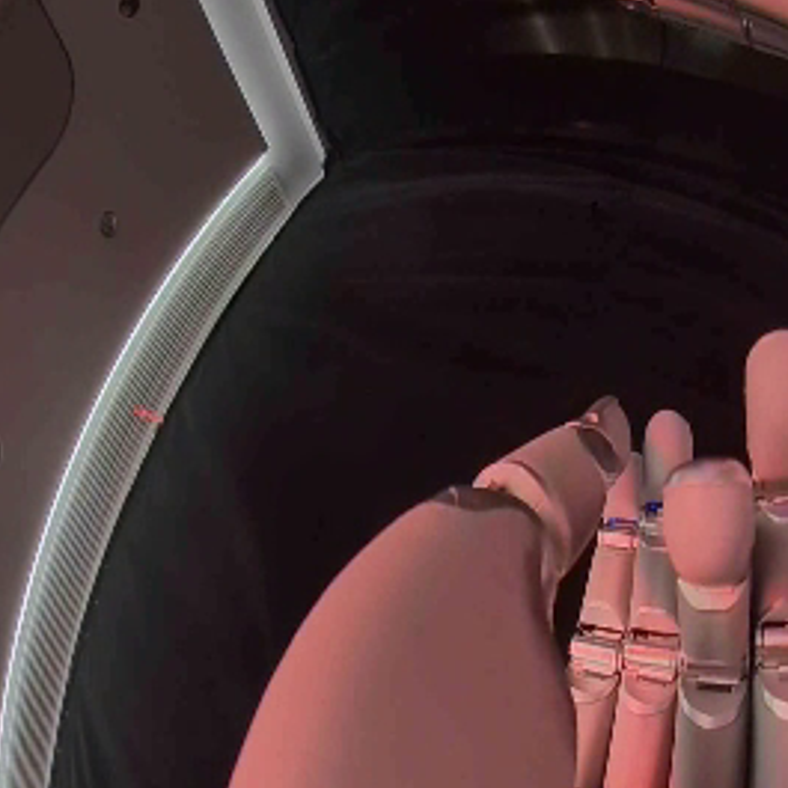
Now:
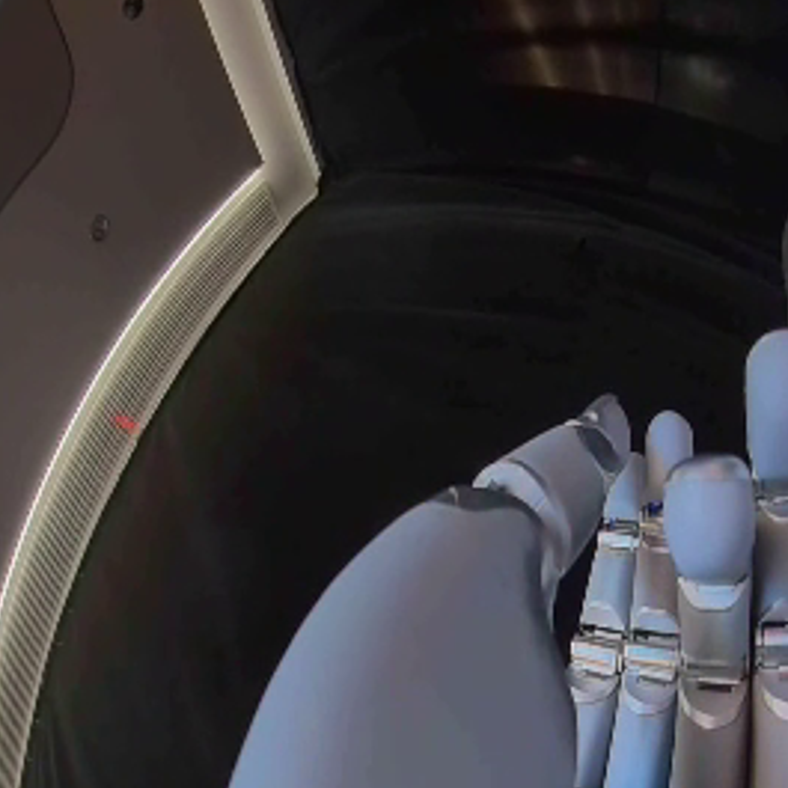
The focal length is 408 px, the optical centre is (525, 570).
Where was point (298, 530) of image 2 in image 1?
[325, 501]
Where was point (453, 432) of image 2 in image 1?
[475, 396]
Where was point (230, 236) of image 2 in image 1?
[239, 223]
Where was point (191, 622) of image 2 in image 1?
[220, 600]
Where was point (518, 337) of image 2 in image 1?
[535, 301]
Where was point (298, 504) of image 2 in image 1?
[323, 475]
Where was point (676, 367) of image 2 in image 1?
[692, 323]
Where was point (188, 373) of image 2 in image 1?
[204, 360]
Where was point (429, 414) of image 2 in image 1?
[450, 380]
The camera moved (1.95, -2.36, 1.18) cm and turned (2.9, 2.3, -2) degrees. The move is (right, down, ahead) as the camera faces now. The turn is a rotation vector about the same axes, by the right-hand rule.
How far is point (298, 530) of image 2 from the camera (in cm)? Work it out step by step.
Same point in image 1: (325, 501)
Lens distortion: too large to triangulate
Depth by eye ≈ 70.5 cm
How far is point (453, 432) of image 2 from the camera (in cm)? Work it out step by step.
Same point in image 1: (475, 396)
Lens distortion: too large to triangulate
Depth by eye ≈ 73.2 cm
